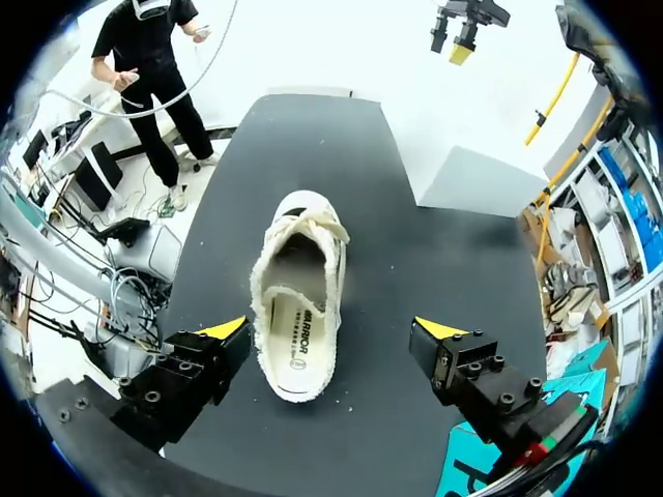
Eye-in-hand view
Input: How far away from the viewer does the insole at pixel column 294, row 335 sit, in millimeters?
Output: 222
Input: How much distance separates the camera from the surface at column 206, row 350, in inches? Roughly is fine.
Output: 3
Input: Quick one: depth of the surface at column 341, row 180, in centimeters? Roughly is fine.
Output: 37
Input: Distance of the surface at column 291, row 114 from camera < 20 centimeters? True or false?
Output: false
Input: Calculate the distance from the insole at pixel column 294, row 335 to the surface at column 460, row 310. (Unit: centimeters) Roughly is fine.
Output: 24
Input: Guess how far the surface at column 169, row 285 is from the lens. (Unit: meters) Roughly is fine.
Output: 0.84
